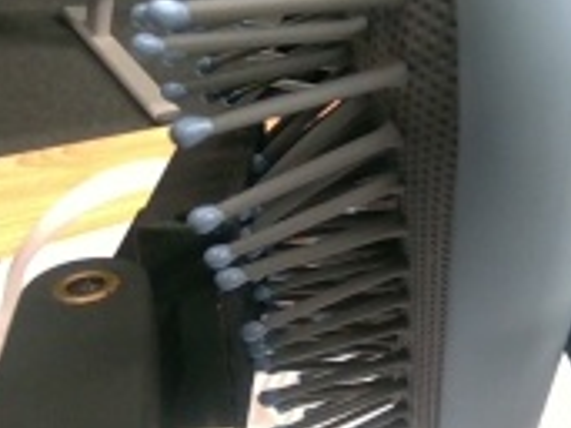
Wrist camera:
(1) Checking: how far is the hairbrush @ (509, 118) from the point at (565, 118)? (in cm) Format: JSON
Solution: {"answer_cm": 0.5}
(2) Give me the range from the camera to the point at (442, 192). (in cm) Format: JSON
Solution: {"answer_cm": 7.3}
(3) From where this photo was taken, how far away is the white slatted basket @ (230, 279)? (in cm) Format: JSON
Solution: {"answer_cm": null}
